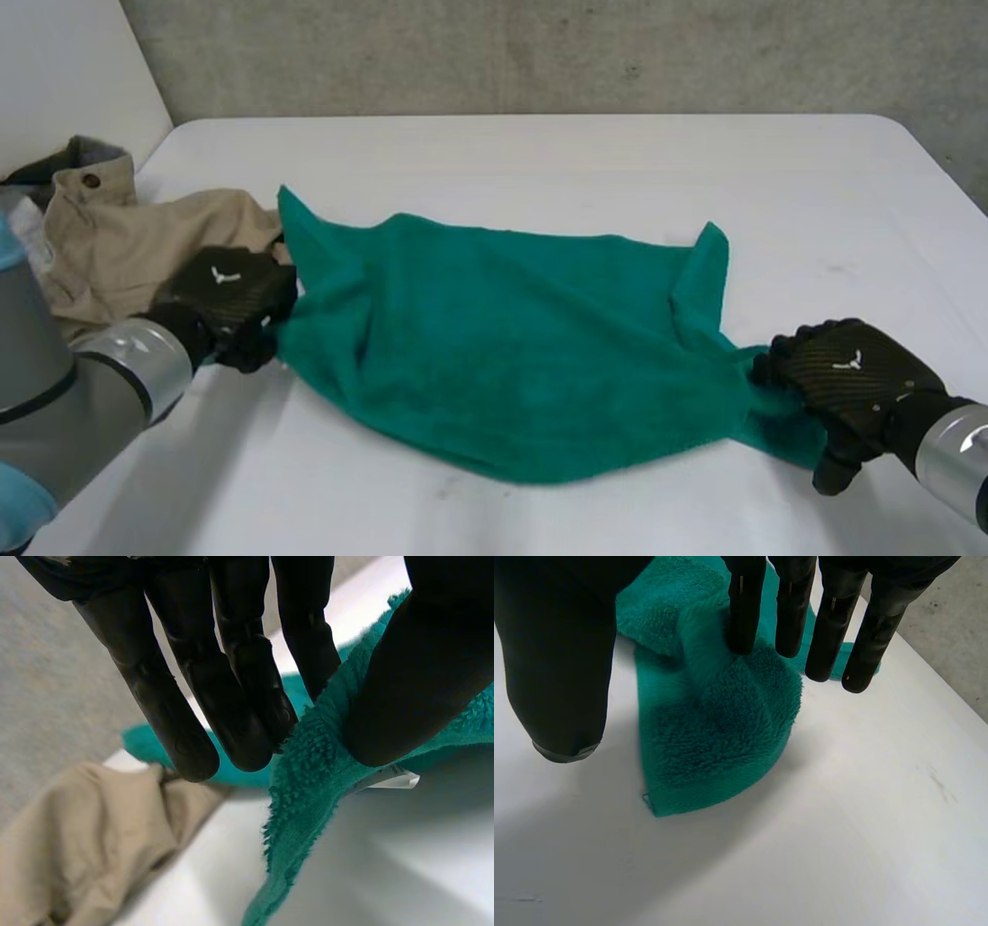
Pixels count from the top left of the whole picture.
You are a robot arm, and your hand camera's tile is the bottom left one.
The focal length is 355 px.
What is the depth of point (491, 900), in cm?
13.5
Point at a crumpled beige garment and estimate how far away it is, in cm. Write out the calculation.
Position in the image: (81, 861)
Opposite edges: (29, 804), (125, 897)
Span in the image = √((125 − 29)² + (897 − 804)²) = 134 px
Physical span ≈ 8.8 cm
Distance = focal length × physical span ÷ span in the image = 355 × 8.8 ÷ 134 = 23.3 cm
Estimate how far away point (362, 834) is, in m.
0.191
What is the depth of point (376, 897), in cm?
15.9
